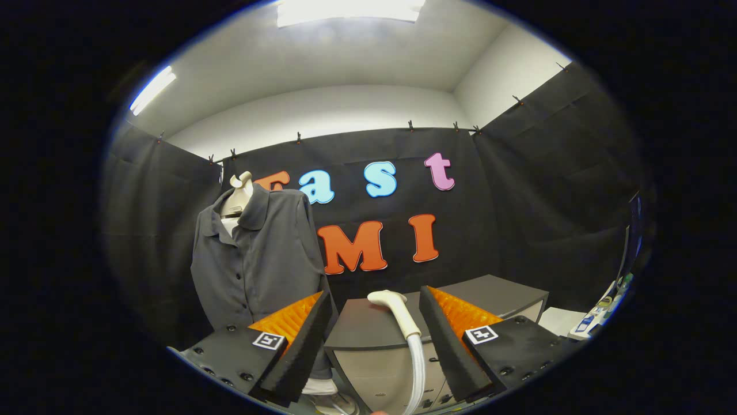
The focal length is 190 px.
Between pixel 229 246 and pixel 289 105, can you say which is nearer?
pixel 229 246

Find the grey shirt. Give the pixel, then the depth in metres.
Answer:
(259, 259), 0.415 metres

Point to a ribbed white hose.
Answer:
(417, 369)

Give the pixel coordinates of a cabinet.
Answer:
(368, 340)

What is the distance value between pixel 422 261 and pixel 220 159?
190.4 centimetres

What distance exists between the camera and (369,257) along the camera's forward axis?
1.09m

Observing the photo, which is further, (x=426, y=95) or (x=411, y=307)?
(x=426, y=95)

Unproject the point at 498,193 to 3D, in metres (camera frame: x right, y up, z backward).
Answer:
(0.917, 0.183, -1.166)

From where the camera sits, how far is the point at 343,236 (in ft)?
3.60

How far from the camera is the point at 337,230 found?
3.604ft

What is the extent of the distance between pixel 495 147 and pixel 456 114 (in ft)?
4.01

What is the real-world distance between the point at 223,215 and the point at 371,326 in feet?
1.85

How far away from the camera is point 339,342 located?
323 millimetres

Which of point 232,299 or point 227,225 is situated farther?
point 227,225

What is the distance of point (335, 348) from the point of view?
30.1 cm

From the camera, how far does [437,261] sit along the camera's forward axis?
1117mm

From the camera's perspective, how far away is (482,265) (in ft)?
3.67

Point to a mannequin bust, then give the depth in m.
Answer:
(239, 192), 0.478 m

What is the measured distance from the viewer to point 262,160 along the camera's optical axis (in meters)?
1.21

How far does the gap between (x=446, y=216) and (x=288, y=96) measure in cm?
246.5

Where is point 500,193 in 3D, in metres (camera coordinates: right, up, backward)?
(0.921, 0.176, -1.149)
